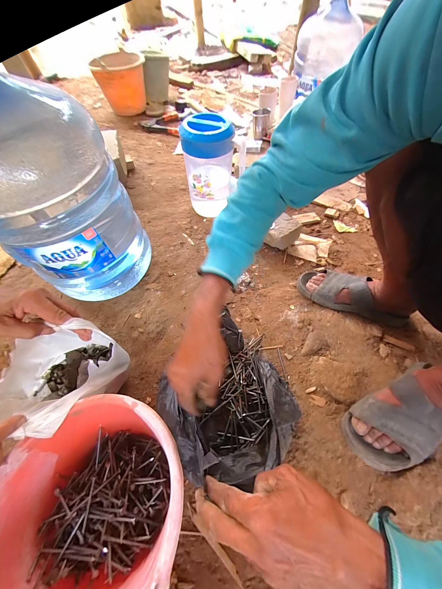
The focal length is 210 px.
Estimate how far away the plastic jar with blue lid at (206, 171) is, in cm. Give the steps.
Endpoints: (206, 112), (206, 217)
True size ≈ 35.1 cm
Size in the image = 217 − 112 = 105 px
Depth = focal length × true size / size in the image = 210 × 35.1 / 105 = 70.2 cm
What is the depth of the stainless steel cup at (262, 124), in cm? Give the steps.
Endpoints: (261, 108), (261, 140)
True size ≈ 12.3 cm
Size in the image = 140 − 108 = 32 px
Depth = focal length × true size / size in the image = 210 × 12.3 / 32 = 80.7 cm
